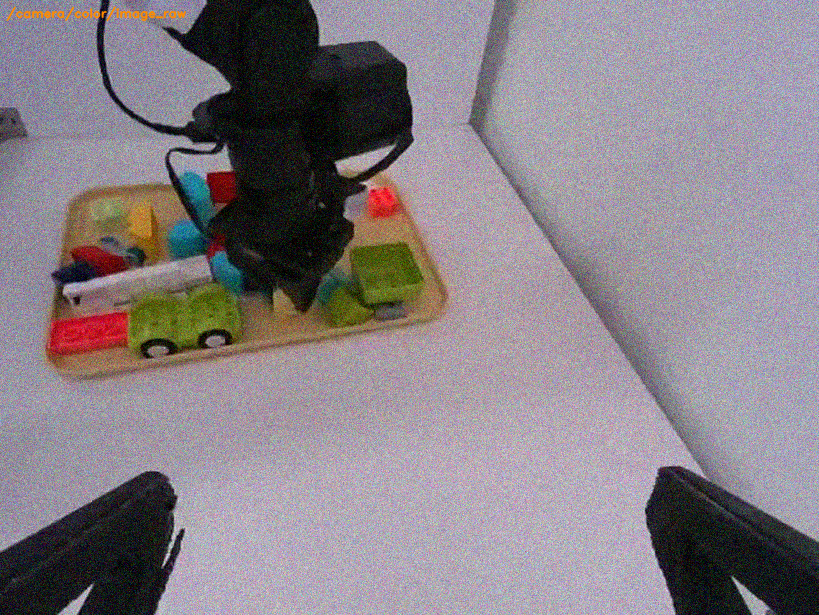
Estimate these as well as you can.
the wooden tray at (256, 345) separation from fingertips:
39.9 cm
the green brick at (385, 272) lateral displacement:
Left by 2.8 cm
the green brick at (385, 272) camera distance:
51.3 cm
